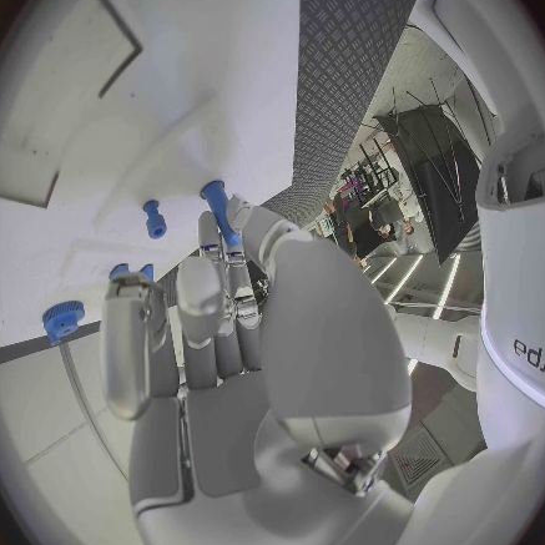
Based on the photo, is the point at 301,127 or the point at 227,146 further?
the point at 301,127

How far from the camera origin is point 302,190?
0.901ft

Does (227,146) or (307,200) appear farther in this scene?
(307,200)

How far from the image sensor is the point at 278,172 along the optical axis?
0.18 m

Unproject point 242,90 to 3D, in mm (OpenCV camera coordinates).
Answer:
(-17, -82, 72)

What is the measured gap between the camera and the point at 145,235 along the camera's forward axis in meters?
0.12

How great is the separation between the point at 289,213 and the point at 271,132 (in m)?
0.24

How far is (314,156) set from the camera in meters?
0.19

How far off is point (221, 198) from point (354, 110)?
15.4 centimetres

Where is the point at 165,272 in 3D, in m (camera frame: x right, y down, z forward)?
(-0.165, 0.000, 0.229)

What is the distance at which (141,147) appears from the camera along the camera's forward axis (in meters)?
0.06

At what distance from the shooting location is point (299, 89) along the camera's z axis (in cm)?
8.9

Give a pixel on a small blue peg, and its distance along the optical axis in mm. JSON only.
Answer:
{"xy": [218, 212], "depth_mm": 122}

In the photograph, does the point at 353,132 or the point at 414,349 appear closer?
the point at 353,132

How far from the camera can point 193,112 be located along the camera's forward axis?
6.8 cm

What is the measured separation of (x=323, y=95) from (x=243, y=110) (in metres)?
0.07

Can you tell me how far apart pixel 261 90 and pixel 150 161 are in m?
0.07

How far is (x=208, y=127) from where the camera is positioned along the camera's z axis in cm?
8.2
